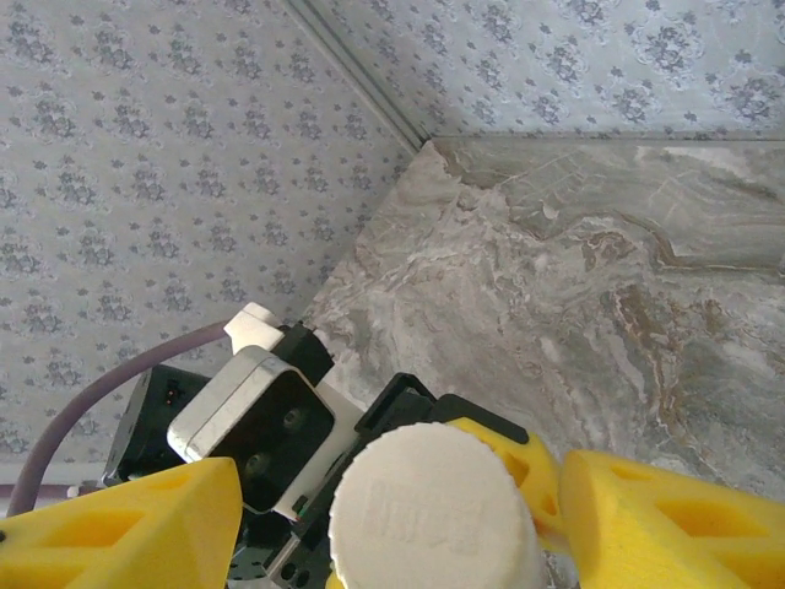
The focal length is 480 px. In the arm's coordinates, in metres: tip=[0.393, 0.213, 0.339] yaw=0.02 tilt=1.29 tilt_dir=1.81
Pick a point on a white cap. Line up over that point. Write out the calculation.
White cap: at (432, 509)
Spot straight below the gripper: below the image
Error right in the image: about 0.013 m
Error up in the image: about -0.012 m, ignoring height (the point only appears above the landing spot because of the viewpoint)
Image right, in the arm's axes = (cos(yaw), sin(yaw)) = (cos(0.02), sin(0.02)) = (1.000, 0.020)
Image up, in the arm's axes = (-sin(yaw), cos(yaw)) = (-0.020, 1.000)
Move = error right * image right + error up * image up = 0.013 * (1.000, 0.020) + (-0.012) * (-0.020, 1.000) = (0.013, -0.012) m
Target = tip + move = (0.393, 0.213) + (0.013, -0.012) = (0.406, 0.201) m
Distance to move = sqrt(0.013^2 + (-0.012)^2) = 0.018 m
Lined up before moving (within 0.02 m)? 0.018 < 0.02, so yes
